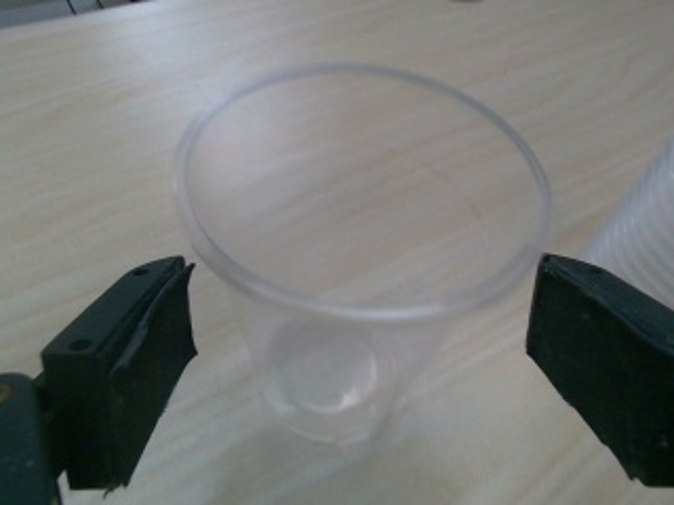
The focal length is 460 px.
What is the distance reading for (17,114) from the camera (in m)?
0.232

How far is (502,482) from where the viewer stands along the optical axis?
0.469 ft

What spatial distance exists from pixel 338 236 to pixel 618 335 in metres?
0.133

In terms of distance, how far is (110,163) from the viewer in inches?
8.47

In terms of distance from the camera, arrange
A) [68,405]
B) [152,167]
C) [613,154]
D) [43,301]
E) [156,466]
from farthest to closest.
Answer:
[613,154]
[152,167]
[43,301]
[156,466]
[68,405]

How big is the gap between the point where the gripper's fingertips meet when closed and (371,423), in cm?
6.1

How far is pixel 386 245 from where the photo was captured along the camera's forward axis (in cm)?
19.8

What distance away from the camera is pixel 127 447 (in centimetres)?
6.9

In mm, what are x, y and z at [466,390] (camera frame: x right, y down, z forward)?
(45, 48, 161)

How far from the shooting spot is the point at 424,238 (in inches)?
7.96

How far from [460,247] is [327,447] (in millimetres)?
102

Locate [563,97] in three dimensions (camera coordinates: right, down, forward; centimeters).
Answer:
(13.8, -9.5, 28.5)

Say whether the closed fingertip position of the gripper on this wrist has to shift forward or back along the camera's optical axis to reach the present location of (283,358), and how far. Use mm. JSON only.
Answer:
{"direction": "forward", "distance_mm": 47}

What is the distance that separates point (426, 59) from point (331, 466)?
0.257 m

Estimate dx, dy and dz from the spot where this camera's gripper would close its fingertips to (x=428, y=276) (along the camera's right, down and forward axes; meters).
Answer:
(0.033, 0.002, 0.076)

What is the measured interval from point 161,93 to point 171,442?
7.60 inches

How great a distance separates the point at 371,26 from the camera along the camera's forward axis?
0.324 m

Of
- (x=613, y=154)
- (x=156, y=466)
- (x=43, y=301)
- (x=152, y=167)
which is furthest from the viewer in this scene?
(x=613, y=154)

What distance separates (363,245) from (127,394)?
0.452 feet

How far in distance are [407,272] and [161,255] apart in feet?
0.332

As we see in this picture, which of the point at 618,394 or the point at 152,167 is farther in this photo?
the point at 152,167

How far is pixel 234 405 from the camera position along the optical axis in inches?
5.88

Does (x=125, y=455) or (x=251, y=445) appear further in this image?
(x=251, y=445)

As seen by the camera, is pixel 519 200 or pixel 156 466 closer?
pixel 156 466

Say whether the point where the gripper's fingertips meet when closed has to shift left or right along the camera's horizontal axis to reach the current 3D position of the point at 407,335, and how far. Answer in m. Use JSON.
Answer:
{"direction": "right", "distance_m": 0.022}

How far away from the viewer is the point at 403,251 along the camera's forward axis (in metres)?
0.197

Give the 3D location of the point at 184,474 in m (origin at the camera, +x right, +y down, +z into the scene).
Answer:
(-0.046, 0.067, 0.135)
